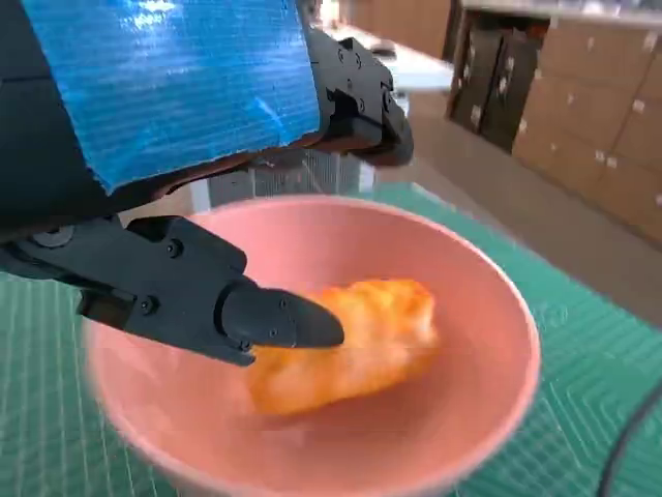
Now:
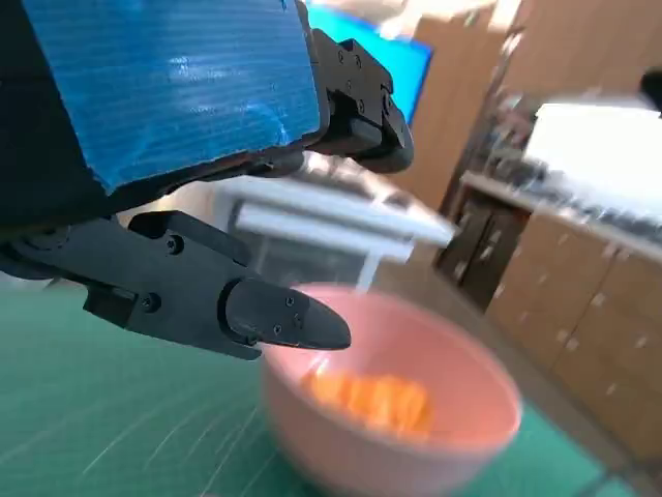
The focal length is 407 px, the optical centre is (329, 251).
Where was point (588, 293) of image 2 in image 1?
[626, 101]
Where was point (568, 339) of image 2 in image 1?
[607, 158]
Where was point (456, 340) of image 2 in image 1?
[439, 231]
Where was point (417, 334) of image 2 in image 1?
[385, 235]
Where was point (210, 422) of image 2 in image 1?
hidden
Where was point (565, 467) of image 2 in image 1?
[620, 347]
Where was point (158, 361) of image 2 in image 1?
[66, 352]
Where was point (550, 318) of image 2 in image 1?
[585, 141]
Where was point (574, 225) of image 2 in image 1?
[604, 21]
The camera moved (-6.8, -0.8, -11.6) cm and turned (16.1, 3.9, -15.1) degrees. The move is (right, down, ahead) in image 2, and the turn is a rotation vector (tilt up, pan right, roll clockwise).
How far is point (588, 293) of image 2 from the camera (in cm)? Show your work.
Match in image 1: (626, 101)
Lens distortion: small
Without the rotation = (626, 101) rotated by (-16.1, -3.9, 15.1) degrees = (588, 295)
Disparity in y = 295 - 293 = 2 px, too small to triangulate
Depth by eye ≈ 205.0 cm
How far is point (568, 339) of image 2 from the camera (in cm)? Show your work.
Match in image 1: (607, 158)
Lens distortion: small
Without the rotation = (607, 158) rotated by (-16.1, -3.9, 15.1) degrees = (568, 343)
Disparity in y = 343 - 339 = 4 px, too small to triangulate
Depth by eye ≈ 207.5 cm
